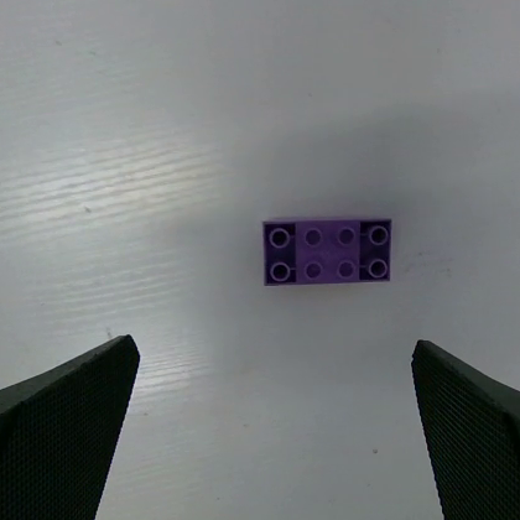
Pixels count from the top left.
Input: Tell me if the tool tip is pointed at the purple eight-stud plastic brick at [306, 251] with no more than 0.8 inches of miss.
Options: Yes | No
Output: No
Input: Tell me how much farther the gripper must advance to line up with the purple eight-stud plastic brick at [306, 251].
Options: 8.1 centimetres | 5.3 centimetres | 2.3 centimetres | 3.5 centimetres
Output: 8.1 centimetres
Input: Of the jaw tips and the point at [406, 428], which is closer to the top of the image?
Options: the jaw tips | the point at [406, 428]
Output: the jaw tips
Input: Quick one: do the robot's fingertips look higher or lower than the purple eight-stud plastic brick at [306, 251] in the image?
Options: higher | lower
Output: lower
